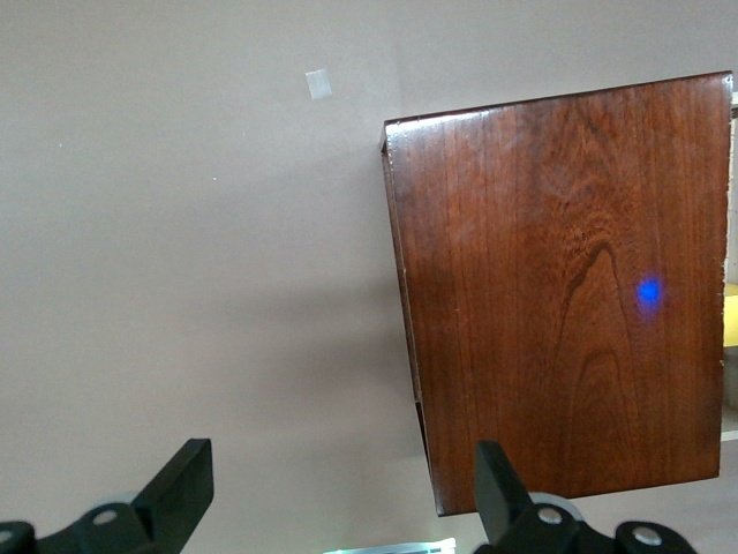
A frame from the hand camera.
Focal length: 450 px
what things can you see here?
a brown wooden panel, a blue light spot, a small pale square, two black gripper fingers, a pale shiny thing at the bottom and something yellow at the right edge.
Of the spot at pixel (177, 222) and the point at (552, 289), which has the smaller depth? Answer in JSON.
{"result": "point at (552, 289)"}
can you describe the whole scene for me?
a glossy reddish-brown wooden panel with visible grain sits at a slight tilt on the right, against a plain grey-beige surface. there's a bright blue spot of light on the wood and a small pale square stuck on the plain surface. two black gripper fingers reach in from the bottom, and a bit of something yellow peeks out at the right edge.
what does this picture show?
it shows a shiny dark wooden panel with a blue light spot on it, seen past two black gripper fingers against a plain pale surface.
